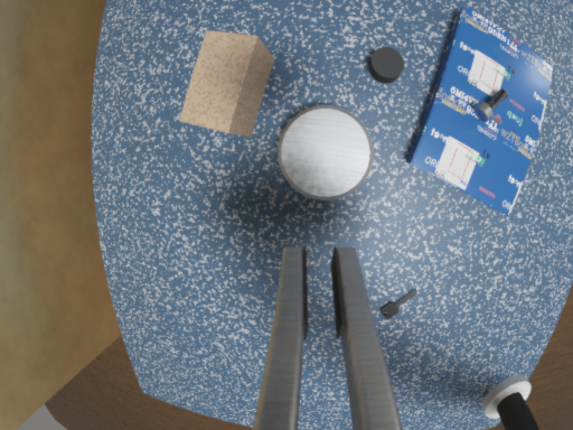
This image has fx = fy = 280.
Operator: From where the camera is, is the key located at (394,306) the more distant one compared to the can located at (326,152)?
Robot: Yes.
Operator: So how far away from us is the box located at (227,83) in this picture?
Robot: Approximately 8.1 inches.
Operator: What's the distance from my viewpoint to the cylinder located at (386,65)?
Robot: Approximately 8.5 inches.
Operator: What's the camera's distance to the book located at (456,122)?
Robot: Approximately 8.5 inches.
Operator: Guess how far the spot at (473,252) is from the lens.
Robot: Approximately 10.1 inches.
